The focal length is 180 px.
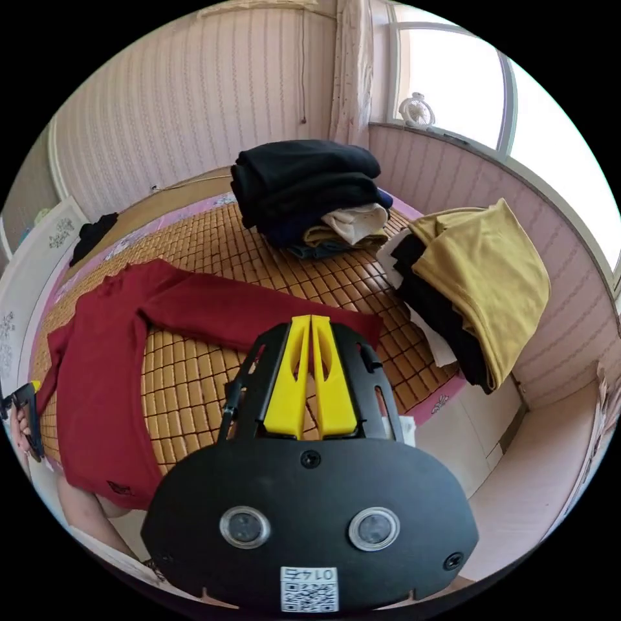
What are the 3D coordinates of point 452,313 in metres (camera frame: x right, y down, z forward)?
(0.179, -0.004, 0.190)

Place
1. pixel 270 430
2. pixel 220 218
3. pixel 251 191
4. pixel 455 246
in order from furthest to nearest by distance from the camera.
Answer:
pixel 220 218, pixel 251 191, pixel 455 246, pixel 270 430

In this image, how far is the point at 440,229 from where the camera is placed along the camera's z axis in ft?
0.661

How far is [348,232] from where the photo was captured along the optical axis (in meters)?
0.319

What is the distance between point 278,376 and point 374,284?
316 millimetres

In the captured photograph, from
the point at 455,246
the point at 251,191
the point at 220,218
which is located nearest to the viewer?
the point at 455,246

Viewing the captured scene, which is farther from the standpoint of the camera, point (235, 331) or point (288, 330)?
point (235, 331)

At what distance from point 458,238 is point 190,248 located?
0.630 metres

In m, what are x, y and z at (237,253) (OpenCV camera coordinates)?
(-0.186, -0.159, 0.416)

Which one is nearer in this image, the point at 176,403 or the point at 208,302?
the point at 176,403

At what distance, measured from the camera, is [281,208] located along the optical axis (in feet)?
0.888

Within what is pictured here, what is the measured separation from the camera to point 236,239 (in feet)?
1.490

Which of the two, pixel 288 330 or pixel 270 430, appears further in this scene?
pixel 288 330

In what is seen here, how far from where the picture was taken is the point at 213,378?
25.1 cm

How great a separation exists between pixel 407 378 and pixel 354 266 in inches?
9.64

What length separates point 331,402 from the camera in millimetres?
66

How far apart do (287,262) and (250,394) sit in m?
0.356

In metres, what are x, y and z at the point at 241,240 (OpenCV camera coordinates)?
(-0.192, -0.208, 0.448)

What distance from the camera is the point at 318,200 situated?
275mm

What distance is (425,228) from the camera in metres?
0.222

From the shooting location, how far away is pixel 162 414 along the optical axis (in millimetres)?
207

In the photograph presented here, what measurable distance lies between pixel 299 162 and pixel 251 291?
249 millimetres

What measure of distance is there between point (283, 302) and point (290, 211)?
0.515 ft
